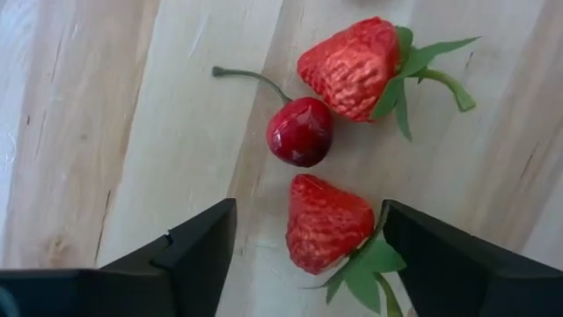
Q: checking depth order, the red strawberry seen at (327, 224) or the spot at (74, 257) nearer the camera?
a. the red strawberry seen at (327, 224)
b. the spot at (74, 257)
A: a. the red strawberry seen at (327, 224)
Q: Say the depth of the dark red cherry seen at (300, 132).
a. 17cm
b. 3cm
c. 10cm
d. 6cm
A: c. 10cm
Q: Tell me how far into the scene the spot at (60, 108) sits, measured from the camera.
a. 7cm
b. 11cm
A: b. 11cm
